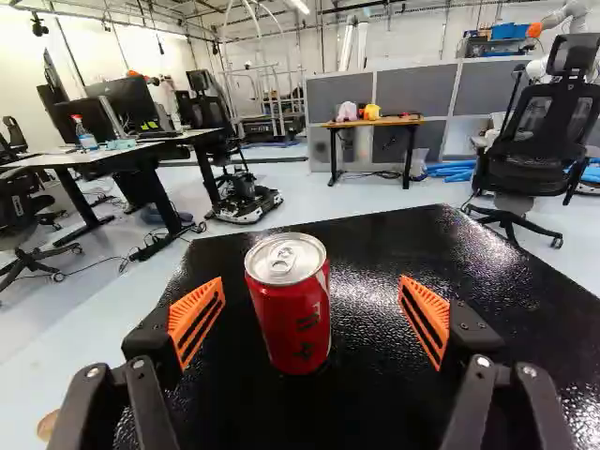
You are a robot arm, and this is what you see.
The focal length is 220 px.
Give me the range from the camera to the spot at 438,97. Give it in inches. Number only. 98
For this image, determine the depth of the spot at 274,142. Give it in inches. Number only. 215
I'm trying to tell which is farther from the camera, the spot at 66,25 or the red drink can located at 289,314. spot at 66,25
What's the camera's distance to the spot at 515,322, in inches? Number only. 8
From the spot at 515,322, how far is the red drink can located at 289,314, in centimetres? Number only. 22
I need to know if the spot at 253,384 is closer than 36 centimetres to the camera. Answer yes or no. yes
